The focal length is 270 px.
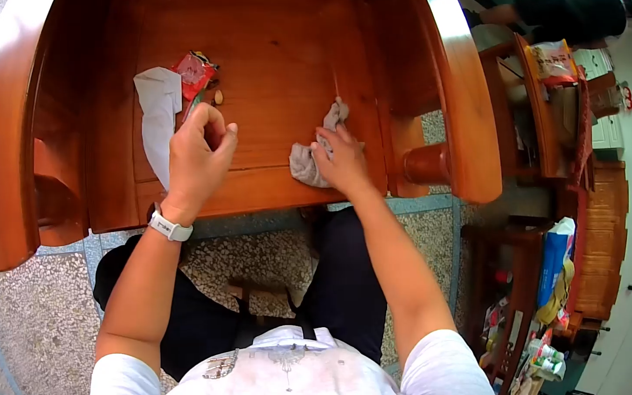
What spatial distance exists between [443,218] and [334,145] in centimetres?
97.8

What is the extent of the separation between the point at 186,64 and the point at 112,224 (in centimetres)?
30.4

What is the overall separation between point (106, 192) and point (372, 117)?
53.0cm

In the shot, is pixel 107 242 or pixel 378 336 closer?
pixel 378 336

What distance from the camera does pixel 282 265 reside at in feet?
2.86

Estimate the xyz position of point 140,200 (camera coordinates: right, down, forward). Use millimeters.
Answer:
(-286, 2, 371)

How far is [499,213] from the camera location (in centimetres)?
144.0

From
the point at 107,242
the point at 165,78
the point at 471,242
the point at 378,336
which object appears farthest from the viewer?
the point at 471,242

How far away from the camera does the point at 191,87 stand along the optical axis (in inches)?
15.55

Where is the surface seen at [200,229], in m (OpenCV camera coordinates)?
(-0.356, 0.097, 0.769)

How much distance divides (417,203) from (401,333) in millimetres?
882

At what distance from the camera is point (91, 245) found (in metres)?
0.61

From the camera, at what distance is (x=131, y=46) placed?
1.161 feet

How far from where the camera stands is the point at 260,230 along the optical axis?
843 mm

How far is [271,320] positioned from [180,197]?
15.73 inches

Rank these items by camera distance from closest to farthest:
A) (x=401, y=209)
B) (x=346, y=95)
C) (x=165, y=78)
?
(x=165, y=78) < (x=346, y=95) < (x=401, y=209)

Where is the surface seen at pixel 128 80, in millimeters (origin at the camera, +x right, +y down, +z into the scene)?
(-325, -217, 355)

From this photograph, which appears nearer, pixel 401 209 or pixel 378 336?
pixel 378 336

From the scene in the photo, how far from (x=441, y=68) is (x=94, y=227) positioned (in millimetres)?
640

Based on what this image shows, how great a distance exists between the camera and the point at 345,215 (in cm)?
51.8

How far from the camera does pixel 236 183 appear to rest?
0.44m

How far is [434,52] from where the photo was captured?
37.9 centimetres
